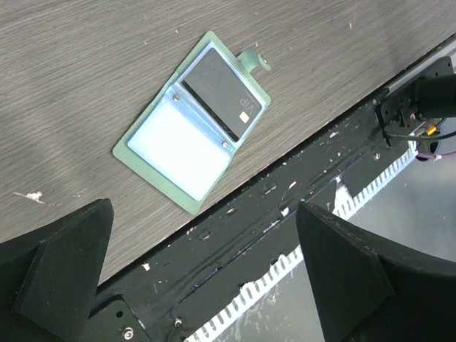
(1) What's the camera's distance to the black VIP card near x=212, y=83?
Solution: Roughly 318 mm
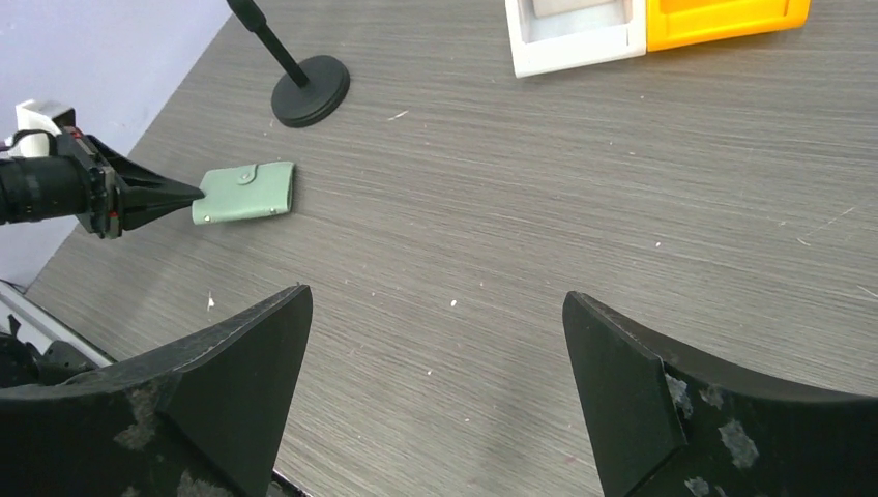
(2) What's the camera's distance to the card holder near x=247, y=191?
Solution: Roughly 498 mm
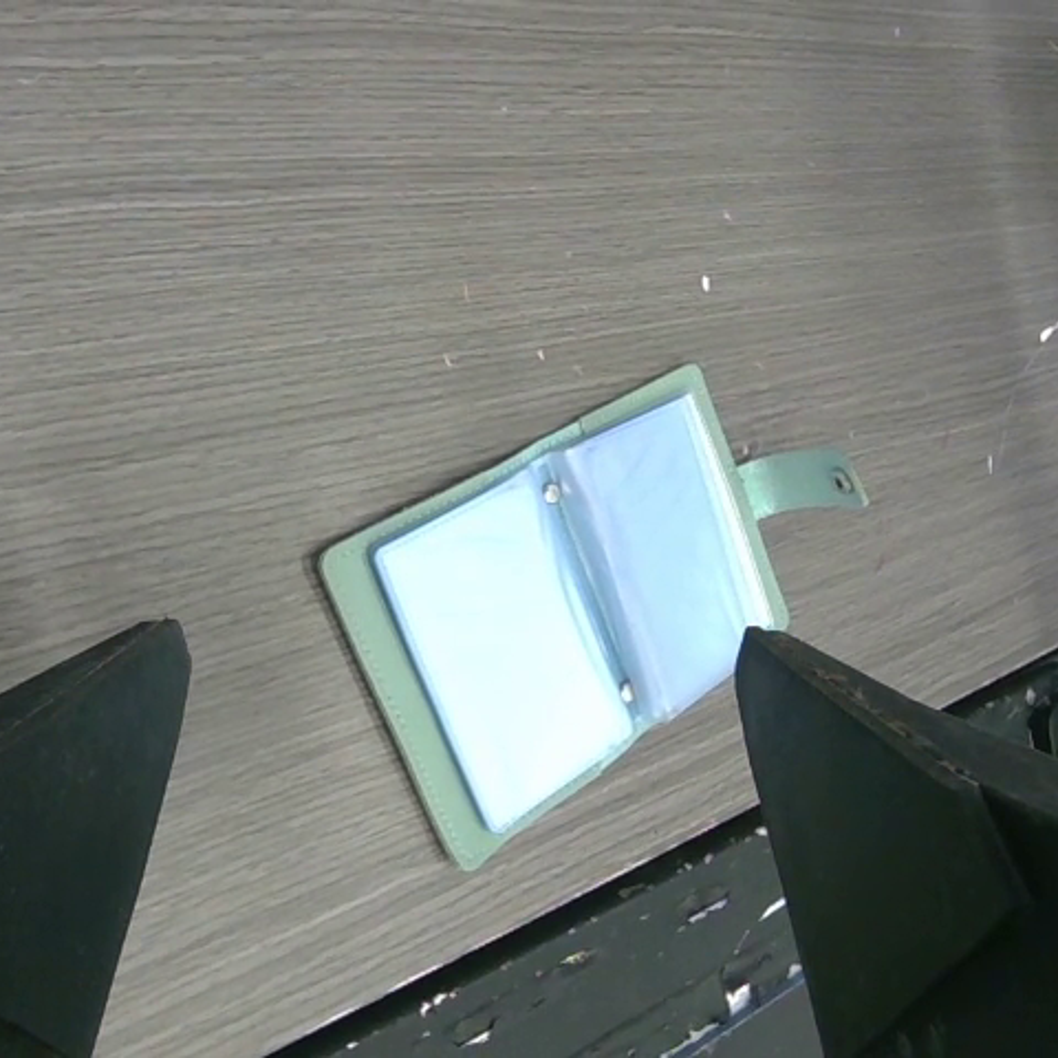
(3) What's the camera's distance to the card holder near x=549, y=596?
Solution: Roughly 288 mm
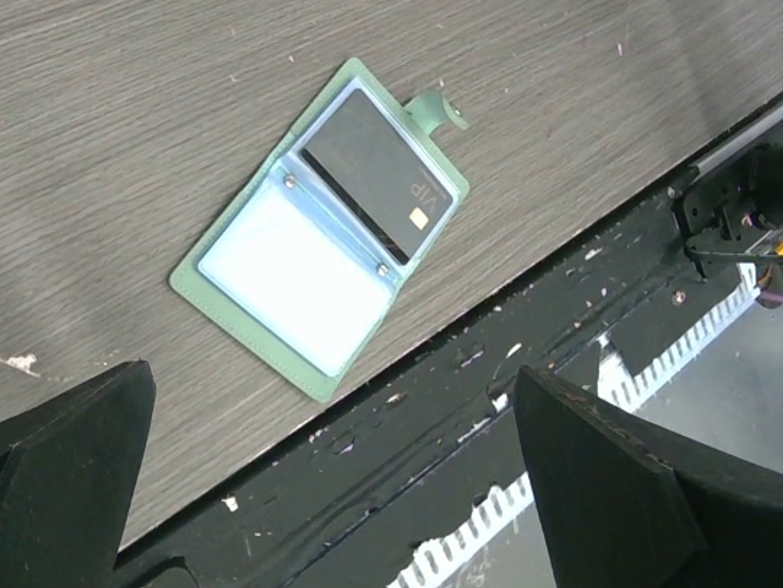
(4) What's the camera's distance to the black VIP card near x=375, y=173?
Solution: Roughly 337 mm
